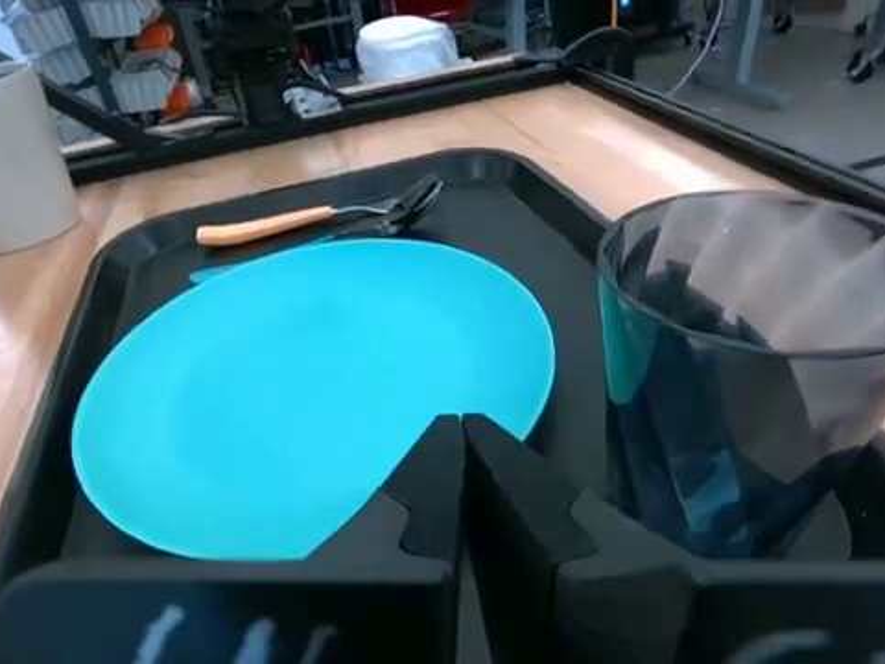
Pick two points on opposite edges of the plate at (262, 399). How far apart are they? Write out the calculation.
Physical size ≈ 19.7 cm
Opposite edges: (94, 505), (514, 278)
Size in pixels = sqrt((514 - 94)^2 + (505 - 278)^2) = 477 px
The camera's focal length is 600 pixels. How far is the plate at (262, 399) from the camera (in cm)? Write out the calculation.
Depth = focal length * physical size / size in pixels = 600 * 19.7 / 477 = 24.8 cm
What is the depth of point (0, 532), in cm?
21.3
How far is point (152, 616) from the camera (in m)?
0.04
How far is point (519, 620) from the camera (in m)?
0.07
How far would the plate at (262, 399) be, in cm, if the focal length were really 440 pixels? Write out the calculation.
Depth = focal length * physical size / size in pixels = 440 * 19.7 / 477 = 18.2 cm
